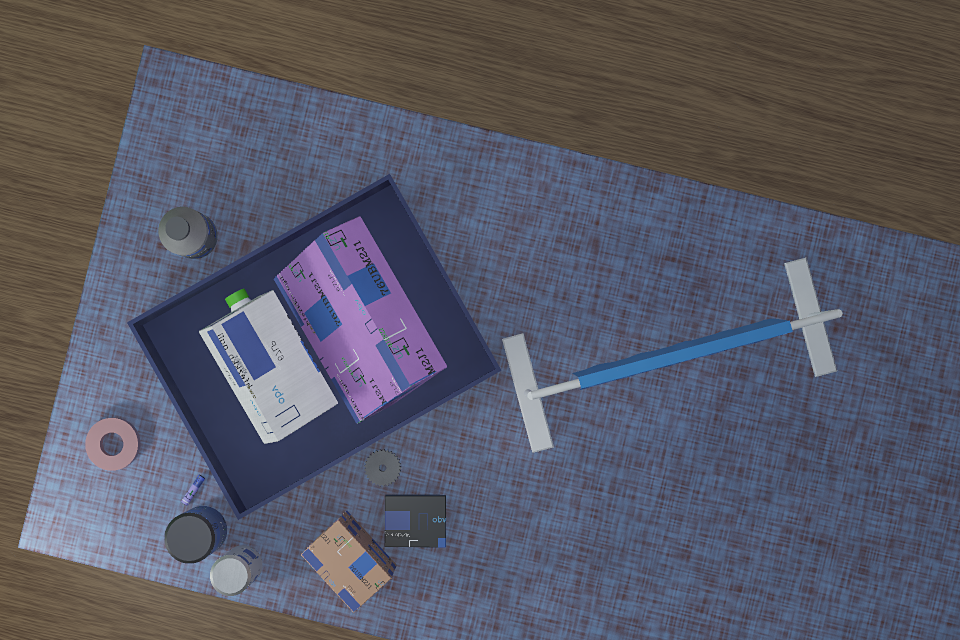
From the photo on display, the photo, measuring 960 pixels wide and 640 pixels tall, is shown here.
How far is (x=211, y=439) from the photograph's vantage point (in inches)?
98.78

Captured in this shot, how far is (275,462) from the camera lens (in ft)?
8.229

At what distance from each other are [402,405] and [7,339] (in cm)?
122.4

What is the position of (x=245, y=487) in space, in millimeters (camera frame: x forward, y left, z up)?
(2508, 319, -228)

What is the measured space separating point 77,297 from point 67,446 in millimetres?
984

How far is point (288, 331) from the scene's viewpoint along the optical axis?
2395 mm

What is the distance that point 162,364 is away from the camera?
2.493 m

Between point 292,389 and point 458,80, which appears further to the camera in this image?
point 458,80

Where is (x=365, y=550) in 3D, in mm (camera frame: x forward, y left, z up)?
(2354, 146, -294)

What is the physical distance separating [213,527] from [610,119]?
137.7 centimetres

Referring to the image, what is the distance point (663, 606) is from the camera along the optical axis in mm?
2506

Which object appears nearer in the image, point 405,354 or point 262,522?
point 405,354

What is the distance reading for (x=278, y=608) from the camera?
2.507 m

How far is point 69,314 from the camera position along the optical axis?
345.2 cm

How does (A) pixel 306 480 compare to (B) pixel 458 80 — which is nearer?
(A) pixel 306 480

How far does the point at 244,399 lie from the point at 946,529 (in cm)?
96.4

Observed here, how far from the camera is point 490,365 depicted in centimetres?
251.1
